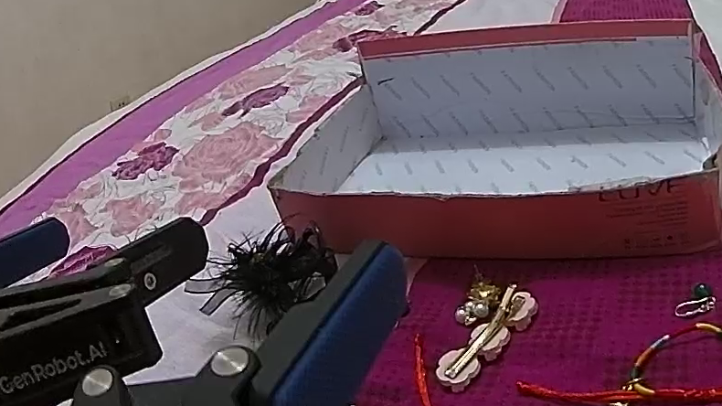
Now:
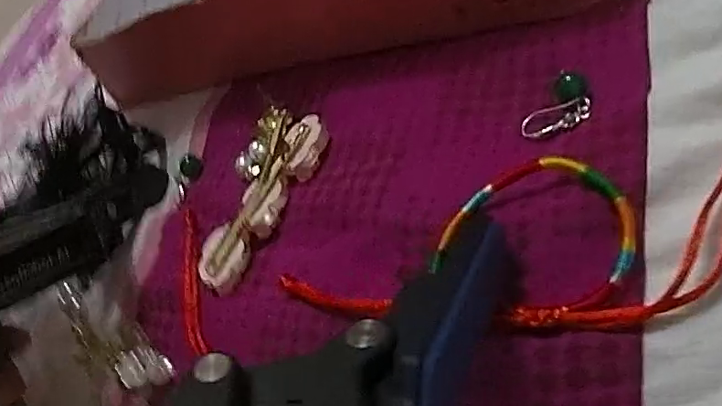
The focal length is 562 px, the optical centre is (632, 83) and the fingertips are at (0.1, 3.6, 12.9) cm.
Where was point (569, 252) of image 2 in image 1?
[712, 368]
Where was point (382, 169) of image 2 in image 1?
[586, 327]
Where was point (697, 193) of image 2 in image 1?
out of view
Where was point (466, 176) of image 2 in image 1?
[644, 333]
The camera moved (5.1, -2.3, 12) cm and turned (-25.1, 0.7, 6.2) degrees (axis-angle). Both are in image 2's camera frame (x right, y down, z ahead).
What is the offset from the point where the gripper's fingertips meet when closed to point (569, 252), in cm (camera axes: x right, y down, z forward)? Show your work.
Same point in image 1: (712, 368)
Lens distortion: too large to triangulate
Estimated depth ≈ 12.0 cm
Right of the camera = (x − centre x) × depth / focal length = (569 − 632) × 12.0 / 562 = -1.3 cm
Down from the camera = (y − centre y) × depth / focal length = (252 − 83) × 12.0 / 562 = 3.6 cm
From the fingertips = (right, down, depth) − fingertips = (-1.3, 3.6, 12.0) − (0.1, 3.6, 12.9) = (-1.4, 0.0, -0.9) cm
Would closing now pinch that exact spot? yes
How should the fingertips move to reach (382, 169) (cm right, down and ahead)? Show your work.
Same point in image 1: (586, 327)
Lens distortion: too large to triangulate
Estimated depth ≈ 14.5 cm
Right of the camera ≈ -7.0 cm
Down from the camera ≈ 2.4 cm
From the fingertips = (right, down, depth) − fingertips = (-7.0, 2.4, 14.5) − (0.1, 3.6, 12.9) = (-7.1, -1.2, 1.6) cm
Would closing now pinch that exact spot? no
